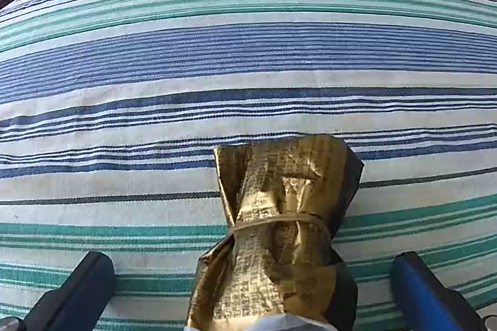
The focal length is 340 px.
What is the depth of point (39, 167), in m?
0.137
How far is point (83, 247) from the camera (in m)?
0.115
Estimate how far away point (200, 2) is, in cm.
22.3
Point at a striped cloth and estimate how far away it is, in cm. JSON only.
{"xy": [257, 62], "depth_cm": 18.0}
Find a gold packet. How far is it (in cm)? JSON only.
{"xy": [284, 242], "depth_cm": 9.1}
